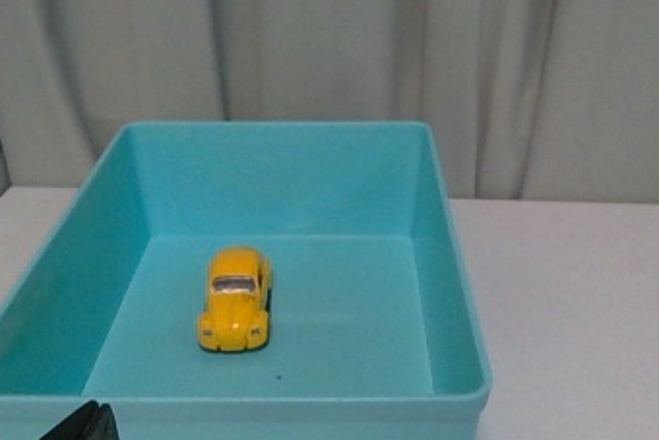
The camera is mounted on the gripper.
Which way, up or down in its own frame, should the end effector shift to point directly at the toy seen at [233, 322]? down
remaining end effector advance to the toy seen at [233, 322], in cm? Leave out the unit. 33.0
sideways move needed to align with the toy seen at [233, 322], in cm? left: 8.1
